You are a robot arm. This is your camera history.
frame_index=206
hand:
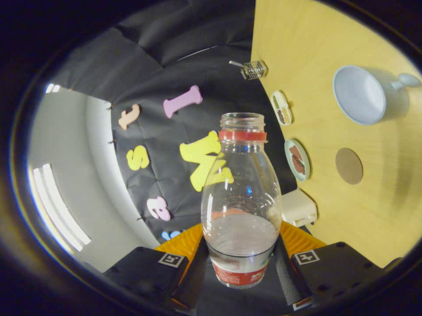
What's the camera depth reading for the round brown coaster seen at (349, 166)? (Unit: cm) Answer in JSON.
{"answer_cm": 20.2}
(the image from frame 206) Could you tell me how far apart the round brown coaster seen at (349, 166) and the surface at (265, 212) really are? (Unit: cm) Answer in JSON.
{"answer_cm": 28.7}
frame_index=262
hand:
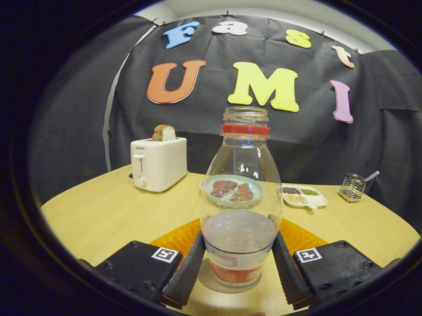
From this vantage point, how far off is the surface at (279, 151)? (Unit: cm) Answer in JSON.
{"answer_cm": 60.6}
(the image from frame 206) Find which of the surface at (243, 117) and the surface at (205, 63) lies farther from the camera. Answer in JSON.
{"answer": "surface at (205, 63)"}
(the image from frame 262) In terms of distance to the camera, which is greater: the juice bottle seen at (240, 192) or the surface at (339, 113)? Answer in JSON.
{"answer": "surface at (339, 113)"}
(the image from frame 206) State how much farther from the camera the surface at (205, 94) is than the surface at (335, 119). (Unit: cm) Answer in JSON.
{"answer_cm": 64.5}
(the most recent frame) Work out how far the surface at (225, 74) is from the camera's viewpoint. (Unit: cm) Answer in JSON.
{"answer_cm": 60.7}
